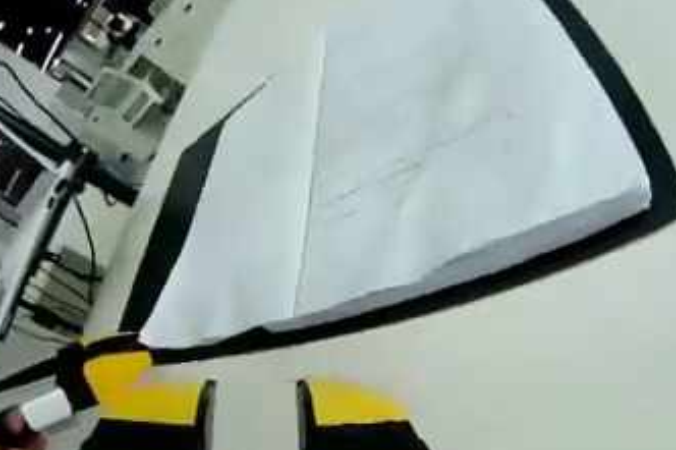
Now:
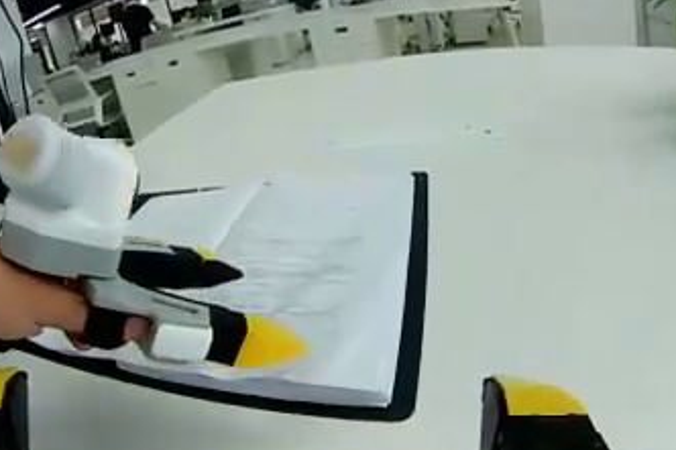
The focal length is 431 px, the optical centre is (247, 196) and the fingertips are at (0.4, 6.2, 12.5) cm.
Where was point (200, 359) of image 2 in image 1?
[365, 274]
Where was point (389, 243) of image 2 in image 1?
out of view
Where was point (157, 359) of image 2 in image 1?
[312, 303]
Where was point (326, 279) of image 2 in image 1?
[463, 79]
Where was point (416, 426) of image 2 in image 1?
out of view
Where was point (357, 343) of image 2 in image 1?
[567, 128]
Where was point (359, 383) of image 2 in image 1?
[598, 192]
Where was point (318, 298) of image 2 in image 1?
[464, 107]
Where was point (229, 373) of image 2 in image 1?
[411, 272]
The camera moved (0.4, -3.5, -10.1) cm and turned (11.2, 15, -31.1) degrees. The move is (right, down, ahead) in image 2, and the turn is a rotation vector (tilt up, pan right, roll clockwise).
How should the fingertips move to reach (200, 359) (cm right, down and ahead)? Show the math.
In image 1: (365, 274)
Lens distortion: too large to triangulate
Estimated depth ≈ 23.5 cm
Right of the camera ≈ -2.7 cm
Down from the camera ≈ 9.4 cm
From the fingertips = (right, down, depth) − fingertips = (-2.7, 9.4, 23.5) − (0.4, 6.2, 12.5) = (-3.1, 3.2, 11.0) cm
If I closed now, would that point be between the fingertips? no
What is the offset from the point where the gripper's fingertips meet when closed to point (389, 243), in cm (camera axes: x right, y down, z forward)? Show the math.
In image 1: out of view, so can't triangulate
Estimated depth ≈ 35.9 cm
Right of the camera ≈ 12.4 cm
Down from the camera ≈ 4.0 cm
From the fingertips = (right, down, depth) − fingertips = (12.4, 4.0, 35.9) − (0.4, 6.2, 12.5) = (12.0, -2.2, 23.4) cm
If I closed now, would that point be between the fingertips? no
